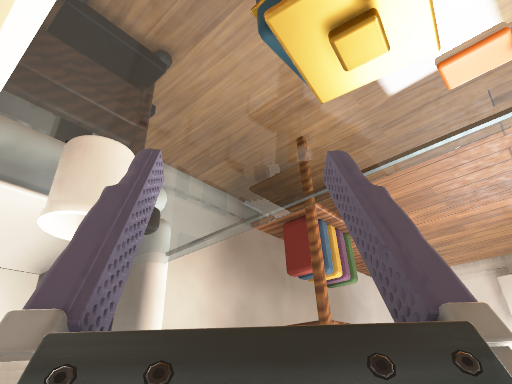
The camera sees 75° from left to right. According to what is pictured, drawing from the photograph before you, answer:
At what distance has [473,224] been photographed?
2.687 meters

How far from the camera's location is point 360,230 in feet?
0.402

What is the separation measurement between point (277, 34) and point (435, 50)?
10.5 cm

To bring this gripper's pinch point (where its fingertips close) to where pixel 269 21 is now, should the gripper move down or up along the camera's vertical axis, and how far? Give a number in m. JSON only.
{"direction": "up", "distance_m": 0.086}

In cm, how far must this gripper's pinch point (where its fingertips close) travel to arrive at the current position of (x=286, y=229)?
142.2

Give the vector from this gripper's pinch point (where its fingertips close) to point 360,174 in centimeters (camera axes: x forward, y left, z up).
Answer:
(-2.4, -5.0, -0.6)

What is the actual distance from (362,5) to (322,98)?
72 mm

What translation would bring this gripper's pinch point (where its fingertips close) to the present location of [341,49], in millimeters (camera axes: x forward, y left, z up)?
(34, -57, 73)

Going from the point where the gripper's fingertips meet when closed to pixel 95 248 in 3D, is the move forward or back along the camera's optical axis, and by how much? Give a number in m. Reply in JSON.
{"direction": "back", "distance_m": 0.073}

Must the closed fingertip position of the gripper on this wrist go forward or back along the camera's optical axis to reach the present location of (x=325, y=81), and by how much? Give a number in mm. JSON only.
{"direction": "forward", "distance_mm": 68}

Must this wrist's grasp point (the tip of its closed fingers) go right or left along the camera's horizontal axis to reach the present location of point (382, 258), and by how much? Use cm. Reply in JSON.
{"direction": "right", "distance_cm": 4.5}

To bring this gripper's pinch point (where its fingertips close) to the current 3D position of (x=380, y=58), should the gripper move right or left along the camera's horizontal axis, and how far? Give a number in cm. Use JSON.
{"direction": "right", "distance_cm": 8.8}

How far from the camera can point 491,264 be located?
136.12 inches

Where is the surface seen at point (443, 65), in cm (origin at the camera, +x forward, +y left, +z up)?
(34.0, -19.2, 12.9)

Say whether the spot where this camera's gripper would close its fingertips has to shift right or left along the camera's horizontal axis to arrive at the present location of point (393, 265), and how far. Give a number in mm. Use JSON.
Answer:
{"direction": "right", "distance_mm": 46}

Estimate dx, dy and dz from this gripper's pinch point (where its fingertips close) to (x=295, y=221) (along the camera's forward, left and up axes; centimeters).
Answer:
(138.2, -19.0, -15.1)

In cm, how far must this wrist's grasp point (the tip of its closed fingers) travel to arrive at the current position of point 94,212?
7.8

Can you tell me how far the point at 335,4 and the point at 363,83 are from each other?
0.218ft

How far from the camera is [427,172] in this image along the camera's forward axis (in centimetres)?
197.1

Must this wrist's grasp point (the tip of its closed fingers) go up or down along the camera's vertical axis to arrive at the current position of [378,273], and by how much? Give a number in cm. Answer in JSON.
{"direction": "down", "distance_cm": 4.0}
